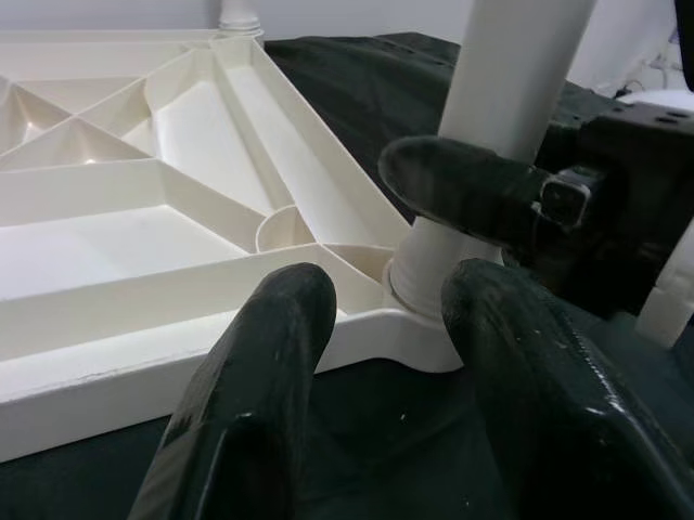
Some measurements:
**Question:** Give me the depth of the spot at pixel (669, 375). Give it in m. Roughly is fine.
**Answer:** 0.20m

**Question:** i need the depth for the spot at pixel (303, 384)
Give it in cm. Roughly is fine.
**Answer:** 7cm

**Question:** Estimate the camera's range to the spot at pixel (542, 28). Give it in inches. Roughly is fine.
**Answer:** 5in

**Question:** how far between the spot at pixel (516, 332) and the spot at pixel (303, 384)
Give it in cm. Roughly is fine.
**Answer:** 3cm

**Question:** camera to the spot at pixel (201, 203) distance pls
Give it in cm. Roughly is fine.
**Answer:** 24cm

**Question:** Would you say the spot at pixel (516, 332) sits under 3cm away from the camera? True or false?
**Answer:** False

